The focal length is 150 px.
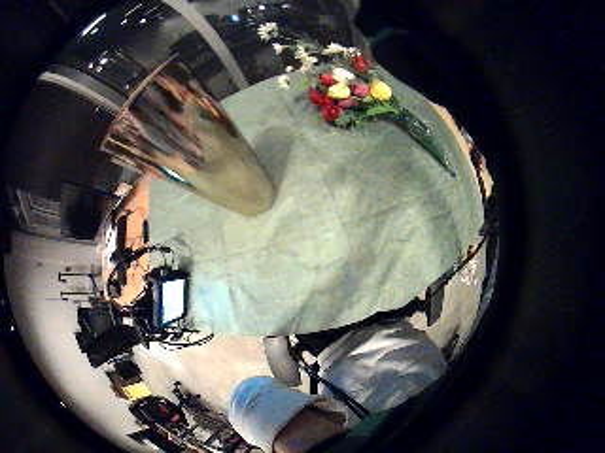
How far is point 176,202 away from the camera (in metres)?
0.394

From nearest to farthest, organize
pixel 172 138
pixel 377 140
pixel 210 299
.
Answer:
pixel 172 138
pixel 377 140
pixel 210 299

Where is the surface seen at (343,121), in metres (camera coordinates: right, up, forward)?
(0.164, 0.215, 0.218)

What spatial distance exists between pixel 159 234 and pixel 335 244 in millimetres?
475

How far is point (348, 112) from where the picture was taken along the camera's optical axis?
20.7 centimetres

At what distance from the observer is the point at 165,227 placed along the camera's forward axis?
1.310ft

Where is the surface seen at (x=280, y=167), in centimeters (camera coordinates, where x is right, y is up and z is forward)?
(4.6, 13.6, 29.6)

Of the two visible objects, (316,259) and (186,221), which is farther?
(186,221)

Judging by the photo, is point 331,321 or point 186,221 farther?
point 186,221

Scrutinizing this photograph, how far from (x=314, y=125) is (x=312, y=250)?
10.49 inches

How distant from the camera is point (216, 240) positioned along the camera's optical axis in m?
0.330

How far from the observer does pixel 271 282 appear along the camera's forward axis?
278mm

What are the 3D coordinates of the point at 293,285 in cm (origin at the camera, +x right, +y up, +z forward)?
(6.5, -10.4, 26.3)

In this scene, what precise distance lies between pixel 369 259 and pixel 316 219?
0.403ft

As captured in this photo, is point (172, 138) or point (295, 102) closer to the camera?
point (172, 138)

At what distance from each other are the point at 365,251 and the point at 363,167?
159mm

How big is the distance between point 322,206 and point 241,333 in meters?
0.317

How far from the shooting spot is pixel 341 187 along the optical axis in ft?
0.809

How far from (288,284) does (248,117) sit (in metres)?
0.420

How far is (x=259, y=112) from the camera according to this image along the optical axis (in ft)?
1.047

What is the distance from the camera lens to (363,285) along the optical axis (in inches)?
8.69

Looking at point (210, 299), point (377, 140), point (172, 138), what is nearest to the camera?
point (172, 138)

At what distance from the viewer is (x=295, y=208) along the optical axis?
27.8 centimetres
